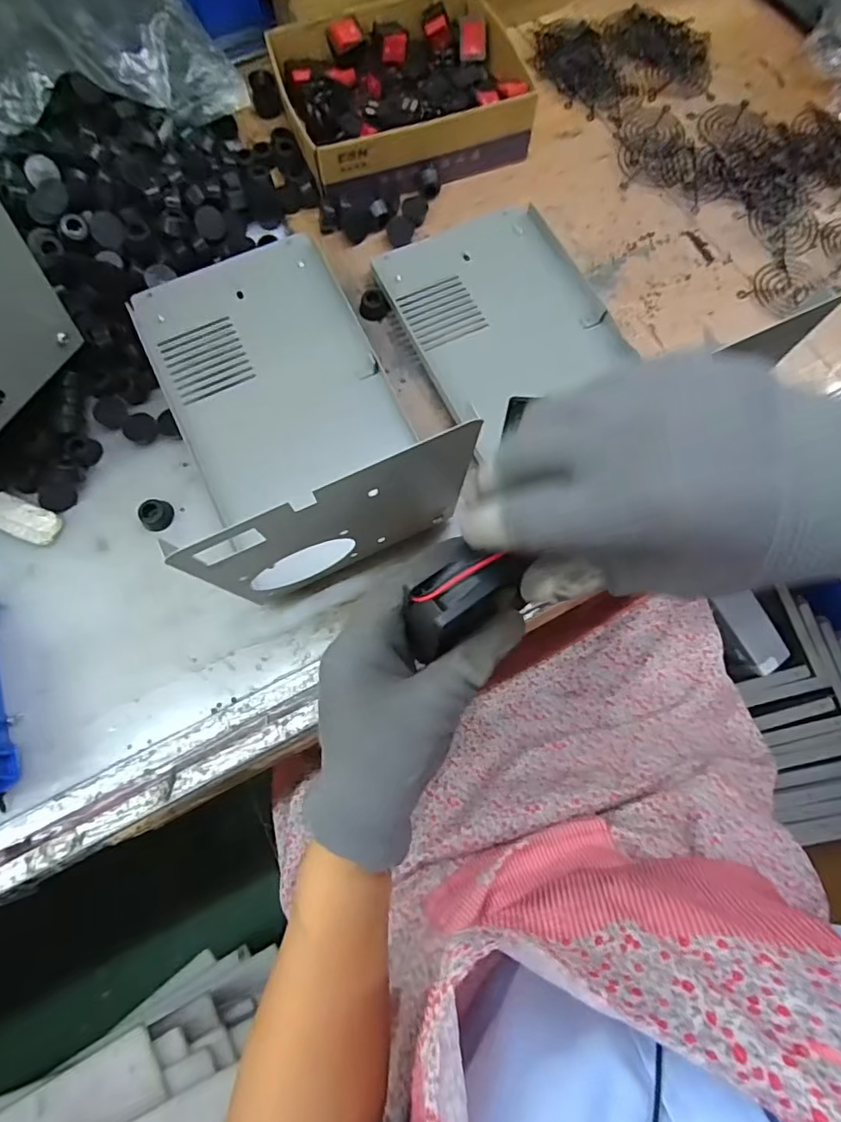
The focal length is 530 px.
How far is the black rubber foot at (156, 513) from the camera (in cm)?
40.9
